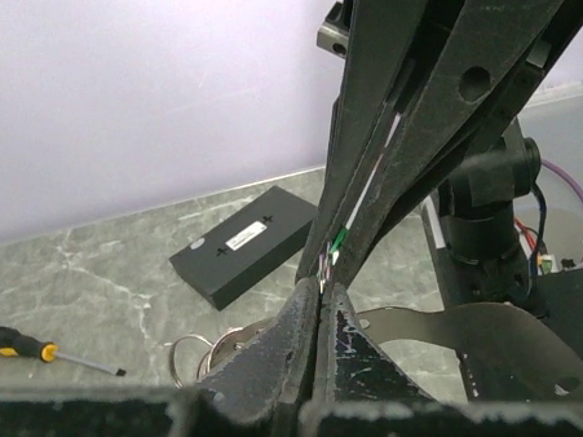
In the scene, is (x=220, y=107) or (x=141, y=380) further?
(x=220, y=107)

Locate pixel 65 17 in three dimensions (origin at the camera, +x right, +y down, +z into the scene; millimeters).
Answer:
(-270, -242, 702)

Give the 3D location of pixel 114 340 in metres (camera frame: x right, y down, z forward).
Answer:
(-0.186, 0.130, 0.610)

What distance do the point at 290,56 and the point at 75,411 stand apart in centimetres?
71.9

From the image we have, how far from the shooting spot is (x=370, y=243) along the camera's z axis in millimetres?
167

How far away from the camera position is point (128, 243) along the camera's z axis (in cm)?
74.9

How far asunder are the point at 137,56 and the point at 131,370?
1.283 feet

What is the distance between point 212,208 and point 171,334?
214 mm

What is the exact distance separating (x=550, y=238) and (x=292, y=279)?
0.265 metres

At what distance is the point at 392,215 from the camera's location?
0.603 ft

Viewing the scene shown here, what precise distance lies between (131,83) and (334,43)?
1.954 ft

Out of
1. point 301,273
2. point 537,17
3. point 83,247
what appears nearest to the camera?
point 537,17

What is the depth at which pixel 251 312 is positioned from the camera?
0.579 meters

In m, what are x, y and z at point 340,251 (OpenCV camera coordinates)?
(0.015, 0.010, 0.167)

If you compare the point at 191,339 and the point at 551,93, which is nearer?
the point at 191,339

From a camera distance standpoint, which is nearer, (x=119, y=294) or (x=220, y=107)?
(x=119, y=294)

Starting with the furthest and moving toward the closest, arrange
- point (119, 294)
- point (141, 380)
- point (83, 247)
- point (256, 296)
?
point (83, 247) > point (119, 294) > point (256, 296) > point (141, 380)

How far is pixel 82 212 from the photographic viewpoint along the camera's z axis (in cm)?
88.1

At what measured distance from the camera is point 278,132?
78.8 centimetres

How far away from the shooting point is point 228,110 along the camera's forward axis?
0.770 m

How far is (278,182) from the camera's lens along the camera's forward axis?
2.525 feet

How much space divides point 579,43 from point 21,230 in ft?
2.804

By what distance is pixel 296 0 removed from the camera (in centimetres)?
67.8
